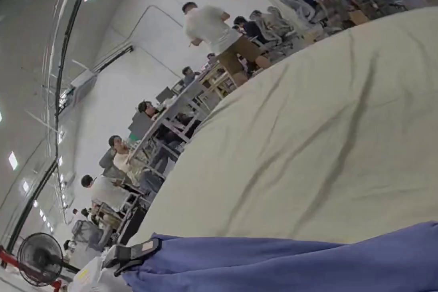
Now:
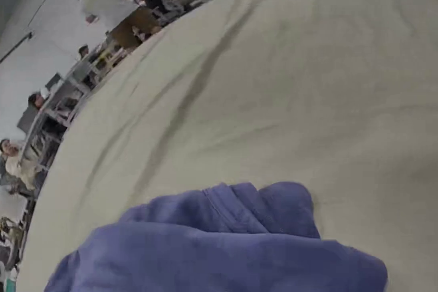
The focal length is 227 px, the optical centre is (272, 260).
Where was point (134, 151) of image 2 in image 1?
[296, 183]
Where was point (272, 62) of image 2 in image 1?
[408, 134]
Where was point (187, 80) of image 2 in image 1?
[336, 133]
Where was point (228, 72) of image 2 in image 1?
[374, 135]
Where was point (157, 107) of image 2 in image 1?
[310, 150]
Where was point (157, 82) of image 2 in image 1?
[302, 125]
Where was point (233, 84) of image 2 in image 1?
[380, 147]
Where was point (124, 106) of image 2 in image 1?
[268, 140]
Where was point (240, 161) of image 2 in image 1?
[396, 210]
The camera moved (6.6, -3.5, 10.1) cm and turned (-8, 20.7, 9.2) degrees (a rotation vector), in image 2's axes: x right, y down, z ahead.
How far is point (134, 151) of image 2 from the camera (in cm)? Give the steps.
Match in image 1: (296, 183)
Lens distortion: too large to triangulate
Depth by eye ≈ 24.4 cm
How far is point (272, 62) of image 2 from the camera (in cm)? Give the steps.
Match in image 1: (408, 134)
Lens distortion: too large to triangulate
Depth by eye ≈ 18.5 cm
